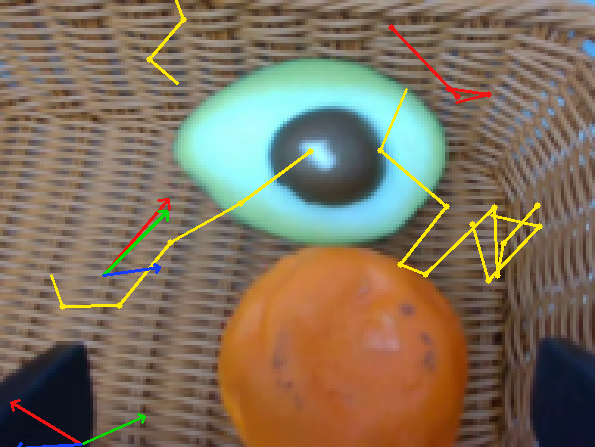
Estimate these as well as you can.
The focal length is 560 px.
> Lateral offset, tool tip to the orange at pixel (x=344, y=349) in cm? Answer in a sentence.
Lining my fingers up with the orange at pixel (x=344, y=349) takes a sideways move of 0.8 cm to the right.
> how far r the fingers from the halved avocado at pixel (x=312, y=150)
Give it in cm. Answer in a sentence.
The separation between the fingertips and the halved avocado at pixel (x=312, y=150) measures 7.9 cm.
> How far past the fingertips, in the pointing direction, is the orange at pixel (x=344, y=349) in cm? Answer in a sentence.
Projected onto the approach axis, the distance from the fingertips to the orange at pixel (x=344, y=349) comes to 2.9 cm.
